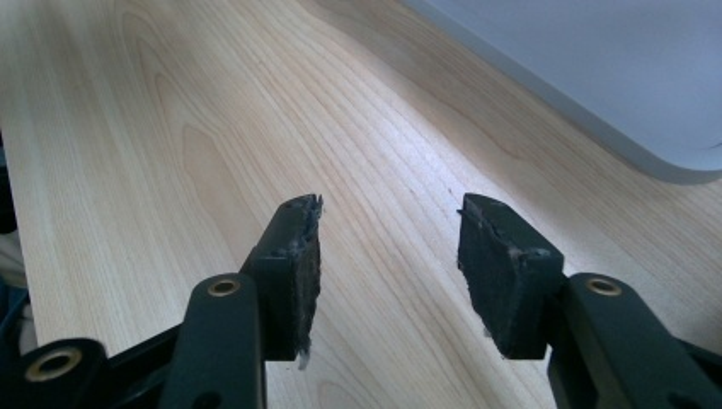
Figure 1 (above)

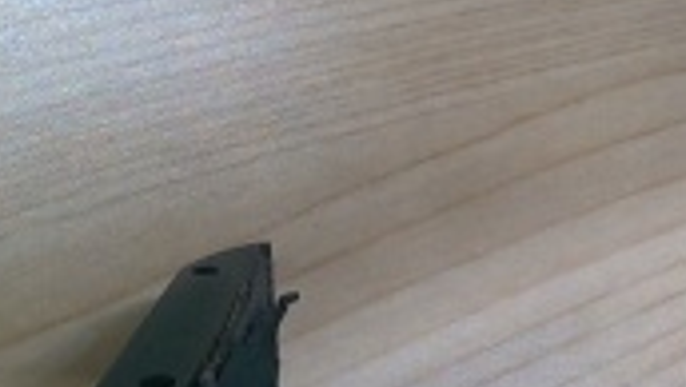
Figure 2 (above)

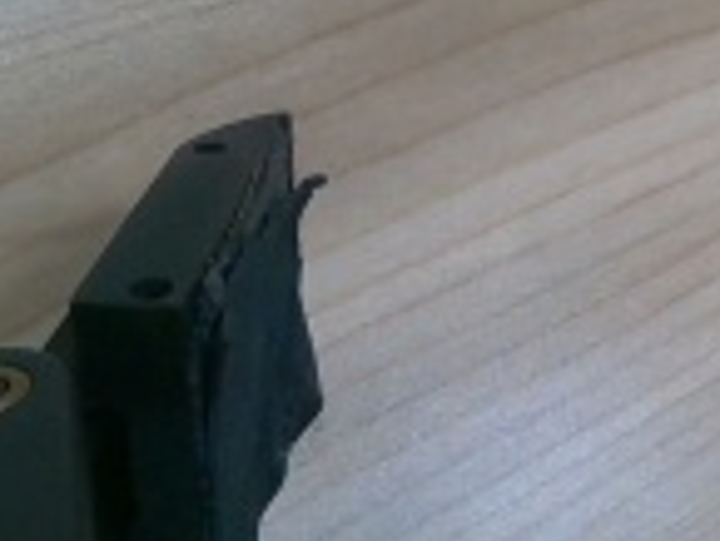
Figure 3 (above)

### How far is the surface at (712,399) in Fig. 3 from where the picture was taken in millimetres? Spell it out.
one hundred fifty-nine millimetres

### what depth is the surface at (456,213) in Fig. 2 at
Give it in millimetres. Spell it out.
one hundred thirty millimetres

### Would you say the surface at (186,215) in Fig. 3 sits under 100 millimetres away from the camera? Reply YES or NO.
YES

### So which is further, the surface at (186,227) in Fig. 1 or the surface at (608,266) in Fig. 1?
the surface at (186,227) in Fig. 1

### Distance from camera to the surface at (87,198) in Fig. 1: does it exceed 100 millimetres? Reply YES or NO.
YES

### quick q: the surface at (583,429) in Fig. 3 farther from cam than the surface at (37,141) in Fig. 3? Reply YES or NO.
YES

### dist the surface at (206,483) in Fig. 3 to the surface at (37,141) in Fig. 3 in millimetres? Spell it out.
fifty-three millimetres

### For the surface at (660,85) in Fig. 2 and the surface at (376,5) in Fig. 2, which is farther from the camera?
the surface at (660,85) in Fig. 2

